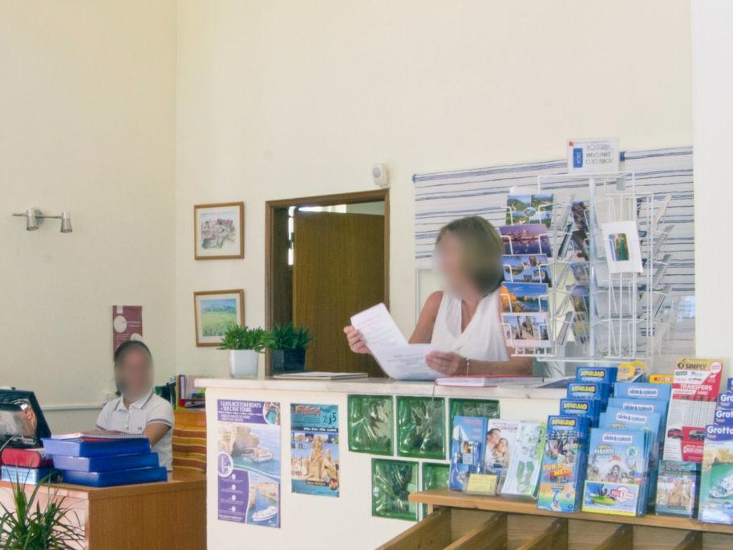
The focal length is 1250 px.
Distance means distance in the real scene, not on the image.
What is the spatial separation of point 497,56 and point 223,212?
75.3 inches

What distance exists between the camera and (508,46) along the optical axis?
593 centimetres

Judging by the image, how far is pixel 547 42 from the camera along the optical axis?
5795 millimetres

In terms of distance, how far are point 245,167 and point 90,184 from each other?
0.87 m

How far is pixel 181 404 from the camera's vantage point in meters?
5.93

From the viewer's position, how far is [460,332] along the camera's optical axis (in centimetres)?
571

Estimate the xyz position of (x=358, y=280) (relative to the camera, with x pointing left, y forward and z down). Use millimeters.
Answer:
(52, 7082, 34)

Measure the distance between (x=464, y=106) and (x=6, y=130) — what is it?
7.82 ft

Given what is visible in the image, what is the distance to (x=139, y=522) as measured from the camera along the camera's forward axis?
195 inches

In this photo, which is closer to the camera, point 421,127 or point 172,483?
point 172,483

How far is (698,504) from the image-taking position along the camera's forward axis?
3.18 metres

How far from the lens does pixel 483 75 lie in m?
6.00

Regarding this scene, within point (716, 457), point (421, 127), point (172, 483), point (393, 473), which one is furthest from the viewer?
point (421, 127)

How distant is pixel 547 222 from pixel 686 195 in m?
0.65

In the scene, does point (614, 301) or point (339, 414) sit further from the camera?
point (614, 301)

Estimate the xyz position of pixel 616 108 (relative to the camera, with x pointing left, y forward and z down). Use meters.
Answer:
(-1.07, 5.54, -0.71)

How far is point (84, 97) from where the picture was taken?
6873 millimetres

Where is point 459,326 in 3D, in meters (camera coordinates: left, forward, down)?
(-0.42, 5.75, 0.24)

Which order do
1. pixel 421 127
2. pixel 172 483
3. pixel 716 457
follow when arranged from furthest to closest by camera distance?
1. pixel 421 127
2. pixel 172 483
3. pixel 716 457

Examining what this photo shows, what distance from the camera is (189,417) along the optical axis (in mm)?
5477

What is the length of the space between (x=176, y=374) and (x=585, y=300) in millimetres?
2755

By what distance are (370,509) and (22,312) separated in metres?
3.15

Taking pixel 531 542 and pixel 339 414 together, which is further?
pixel 339 414
